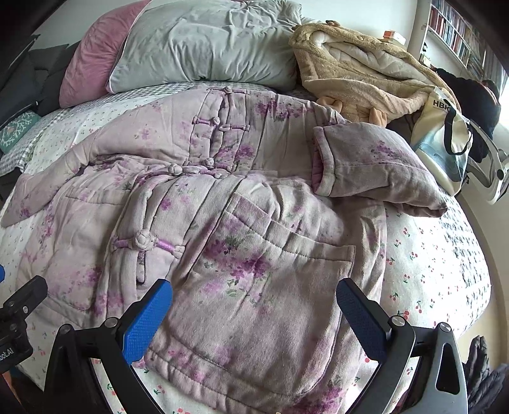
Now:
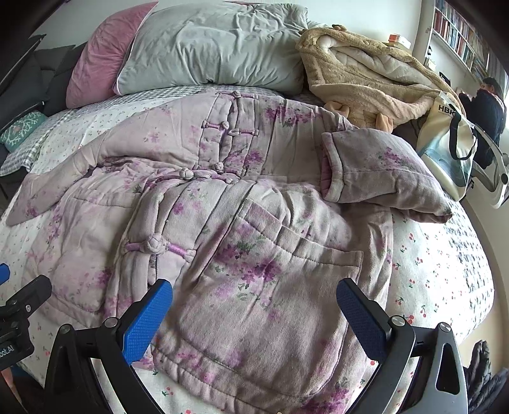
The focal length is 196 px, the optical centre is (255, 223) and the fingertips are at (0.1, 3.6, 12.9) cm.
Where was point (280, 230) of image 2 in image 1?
[269, 224]
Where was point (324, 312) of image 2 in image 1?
[316, 309]
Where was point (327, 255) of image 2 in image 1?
[319, 249]
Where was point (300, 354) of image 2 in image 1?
[291, 351]
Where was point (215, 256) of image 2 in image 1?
[204, 252]
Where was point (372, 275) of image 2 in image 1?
[364, 270]
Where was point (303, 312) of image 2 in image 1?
[294, 308]
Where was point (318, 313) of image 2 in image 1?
[309, 310]
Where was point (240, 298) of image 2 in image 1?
[230, 294]
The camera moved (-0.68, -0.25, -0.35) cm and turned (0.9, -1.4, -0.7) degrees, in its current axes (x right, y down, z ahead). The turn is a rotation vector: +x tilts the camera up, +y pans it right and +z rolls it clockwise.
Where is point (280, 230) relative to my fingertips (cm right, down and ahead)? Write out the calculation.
Same point in image 1: (269, 224)
Lens distortion: small
Corrected for the turn = (269, 224) rotated by (-0.9, 1.4, 0.7) degrees = (274, 227)
Parallax in x = 274 - 280 = -6 px, too small to triangulate
Estimated depth ≈ 21.0 cm
Right of the camera = (x - centre x) * depth / focal length = (280 - 255) * 21.0 / 196 = 2.7 cm
Down from the camera = (y - centre y) * depth / focal length = (230 - 223) * 21.0 / 196 = 0.8 cm
Offset = (right, down, depth) - fingertips = (2.7, 0.8, 21.0) - (0.1, 3.6, 12.9) = (2.6, -2.8, 8.1) cm
Is that point where the fingertips would close? no
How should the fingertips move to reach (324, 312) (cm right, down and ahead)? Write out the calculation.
Same point in image 1: (316, 309)
Lens distortion: too large to triangulate
Estimated depth ≈ 17.1 cm
Right of the camera ≈ 6.9 cm
Down from the camera ≈ 8.8 cm
Offset = (right, down, depth) - fingertips = (6.9, 8.8, 17.1) - (0.1, 3.6, 12.9) = (6.8, 5.2, 4.2) cm
Is that point where the fingertips would close? no
